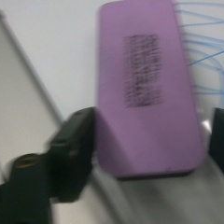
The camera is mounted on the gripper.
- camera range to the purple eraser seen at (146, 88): 0.10 metres
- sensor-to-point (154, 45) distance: 0.11 metres
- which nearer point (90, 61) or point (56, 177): point (56, 177)
